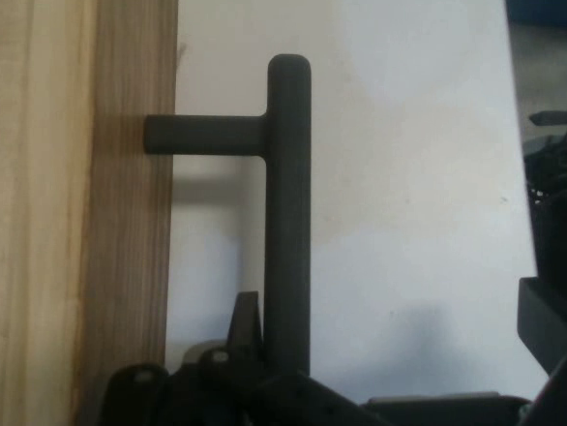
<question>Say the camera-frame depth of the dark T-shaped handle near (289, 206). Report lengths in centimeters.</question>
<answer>15.9</answer>
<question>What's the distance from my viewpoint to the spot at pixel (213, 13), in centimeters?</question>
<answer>27.1</answer>
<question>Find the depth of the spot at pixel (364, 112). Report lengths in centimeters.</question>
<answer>26.5</answer>
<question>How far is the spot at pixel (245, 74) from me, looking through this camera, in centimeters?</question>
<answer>26.8</answer>
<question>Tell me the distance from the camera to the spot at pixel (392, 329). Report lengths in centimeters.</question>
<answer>25.3</answer>
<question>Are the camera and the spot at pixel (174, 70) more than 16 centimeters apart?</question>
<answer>Yep.</answer>
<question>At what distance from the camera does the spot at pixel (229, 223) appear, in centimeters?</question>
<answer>25.9</answer>
